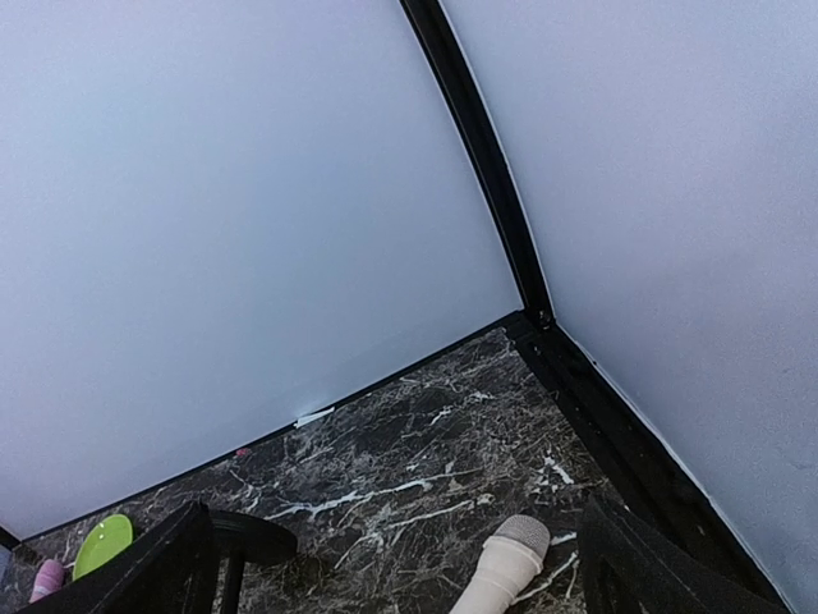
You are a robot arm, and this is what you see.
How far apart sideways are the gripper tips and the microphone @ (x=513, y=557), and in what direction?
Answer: 82 mm to the right
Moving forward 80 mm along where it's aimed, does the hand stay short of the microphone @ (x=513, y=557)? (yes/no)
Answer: yes
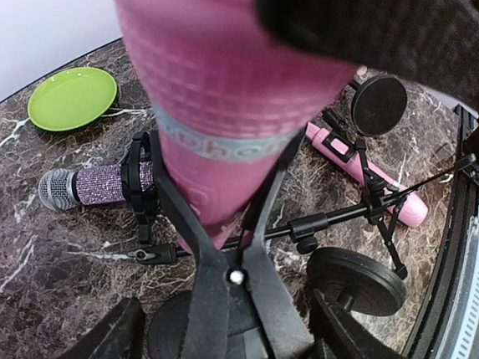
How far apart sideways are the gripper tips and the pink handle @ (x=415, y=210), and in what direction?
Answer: 262 mm to the right
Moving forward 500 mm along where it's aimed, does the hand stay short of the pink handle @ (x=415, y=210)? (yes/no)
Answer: no
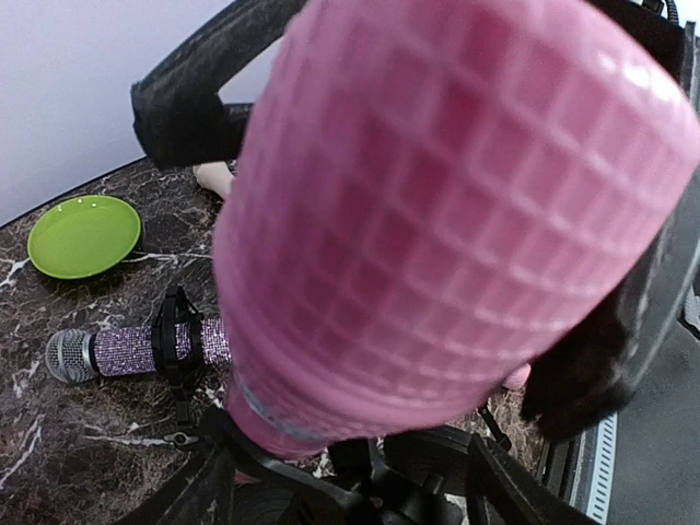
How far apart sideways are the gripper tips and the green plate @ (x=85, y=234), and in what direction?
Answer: 321 mm to the left
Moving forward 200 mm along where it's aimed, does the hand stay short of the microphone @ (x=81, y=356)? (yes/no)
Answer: no
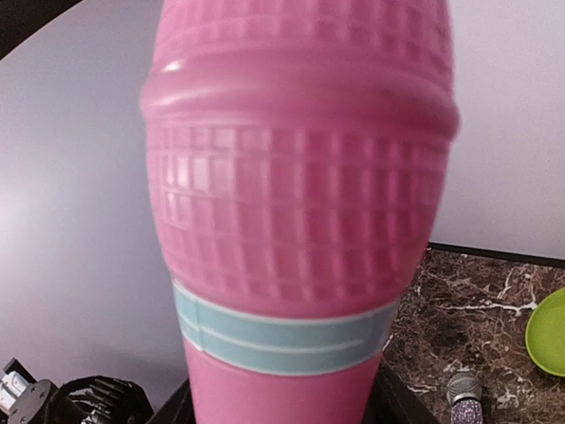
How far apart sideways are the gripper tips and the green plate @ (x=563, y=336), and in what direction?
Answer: 374 mm to the right
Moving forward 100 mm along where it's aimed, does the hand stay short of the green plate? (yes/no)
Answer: yes
